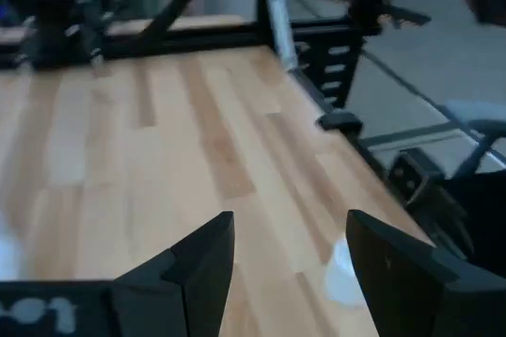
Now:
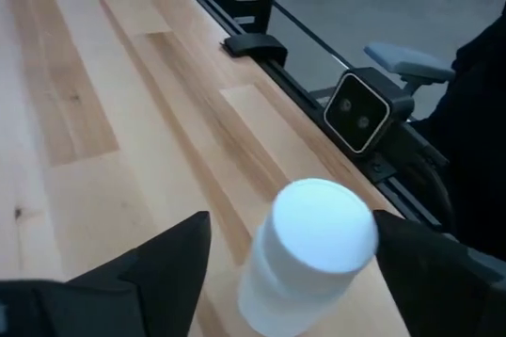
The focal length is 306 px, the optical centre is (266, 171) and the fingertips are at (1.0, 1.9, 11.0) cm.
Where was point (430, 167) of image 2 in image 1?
[457, 218]
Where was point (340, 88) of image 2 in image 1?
[396, 161]
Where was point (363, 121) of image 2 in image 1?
[410, 184]
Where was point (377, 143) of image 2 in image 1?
[421, 199]
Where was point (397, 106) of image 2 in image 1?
[431, 177]
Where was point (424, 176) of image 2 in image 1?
[453, 223]
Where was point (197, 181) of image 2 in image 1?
[301, 216]
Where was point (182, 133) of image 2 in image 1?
[292, 184]
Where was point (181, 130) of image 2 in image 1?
[291, 182]
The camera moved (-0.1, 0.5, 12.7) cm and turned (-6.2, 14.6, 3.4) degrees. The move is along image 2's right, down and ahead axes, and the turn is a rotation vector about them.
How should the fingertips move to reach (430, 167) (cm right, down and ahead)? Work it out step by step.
Same point in image 1: (457, 218)
Lens distortion: small
Corrected for the turn = (457, 218) rotated by (6.2, -14.6, -3.4) degrees = (362, 173)
Shift in x = 362 - 430 = -68 px
Pixels from centre = 362 - 266 = 96 px
Depth = (focal length × move right - pixels from centre × move ahead) / shift = (306 × (-0.1) - 96 × 12.7) / (-68) = (-30.6 - 1219.2) / (-68) = -1249.8 / (-68) = 18.4 cm
Right of the camera = (x - centre x) × depth / focal length = (430 - 266) × 18.4 / 306 = 9.9 cm
Down from the camera = (y - centre y) × depth / focal length = (167 - 171) × 18.4 / 306 = -0.2 cm
Offset = (right, down, depth) - fingertips = (9.9, -0.2, 18.4) - (1.0, 1.9, 11.0) = (8.9, -2.1, 7.4) cm
Would the fingertips close on that exact spot? no
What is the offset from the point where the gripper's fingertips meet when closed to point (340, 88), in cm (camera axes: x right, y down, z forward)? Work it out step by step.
Same point in image 1: (396, 161)
Lens distortion: small
Corrected for the turn = (396, 161) rotated by (6.2, -14.6, -3.4) degrees = (310, 124)
Shift in y = 124 - 88 = 36 px
Pixels from centre = 124 - 171 = -47 px
Depth = (focal length × move down - pixels from centre × move ahead) / shift = (306 × 0.5 - (-47) × 12.7) / 36 = (153 - (-596.9)) / 36 = 749.9 / 36 = 20.8 cm
Right of the camera = (x - centre x) × depth / focal length = (340 - 266) × 20.8 / 306 = 5.0 cm
Down from the camera = (y - centre y) × depth / focal length = (88 - 171) × 20.8 / 306 = -5.6 cm
Offset = (right, down, depth) - fingertips = (5.0, -5.6, 20.8) - (1.0, 1.9, 11.0) = (4.0, -7.5, 9.8) cm
Would the fingertips close on that exact spot? no
